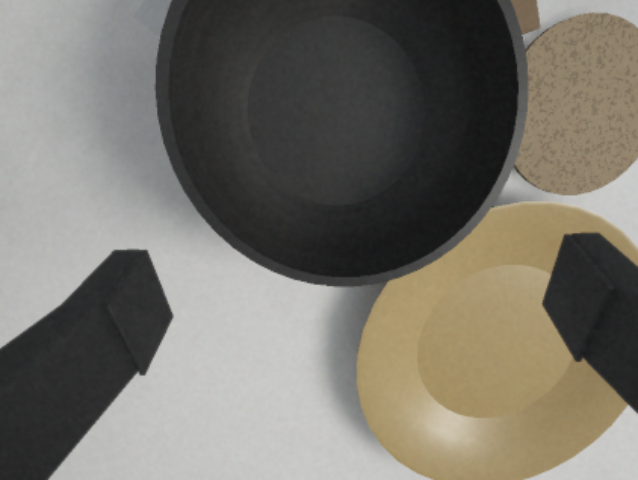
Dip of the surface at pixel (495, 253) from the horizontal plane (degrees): 21
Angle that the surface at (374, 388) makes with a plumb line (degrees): 65
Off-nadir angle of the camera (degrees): 15
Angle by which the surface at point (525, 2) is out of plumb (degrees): 89
